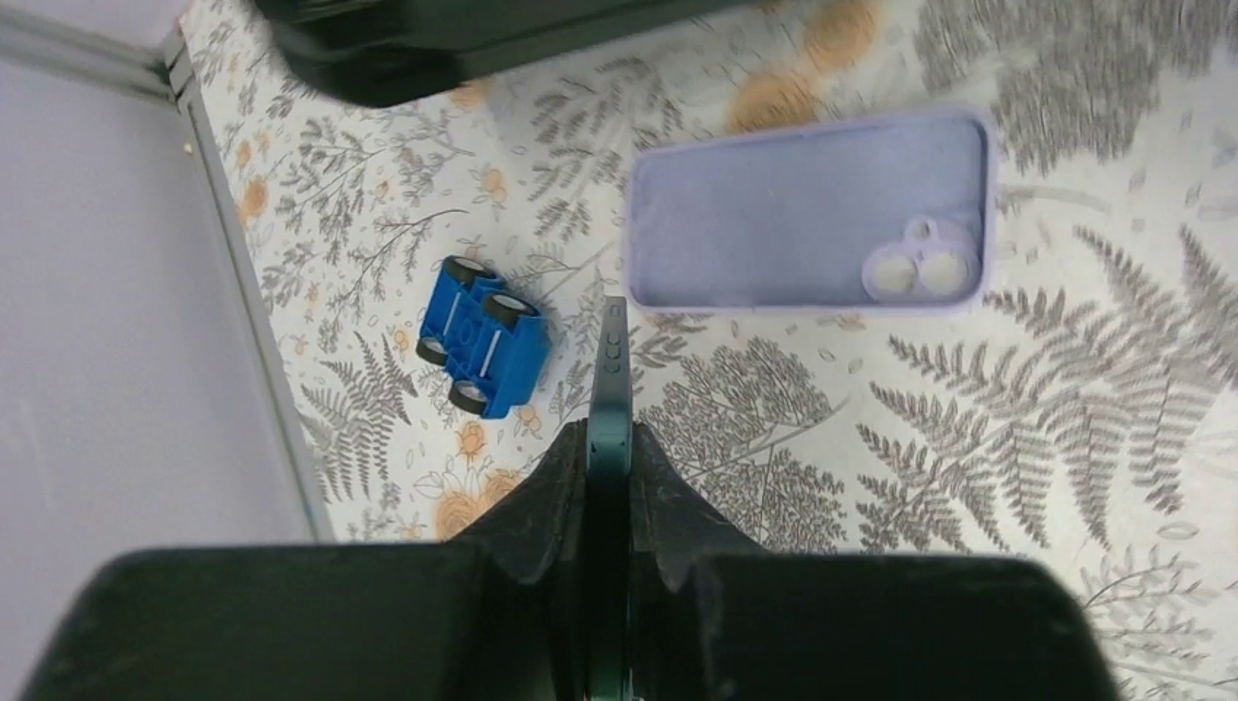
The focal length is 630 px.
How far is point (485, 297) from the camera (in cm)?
29.8
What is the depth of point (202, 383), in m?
0.510
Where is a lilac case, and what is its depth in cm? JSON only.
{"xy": [822, 215], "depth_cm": 25.9}
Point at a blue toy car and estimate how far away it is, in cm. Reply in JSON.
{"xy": [483, 342], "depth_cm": 31.0}
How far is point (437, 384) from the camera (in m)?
0.378
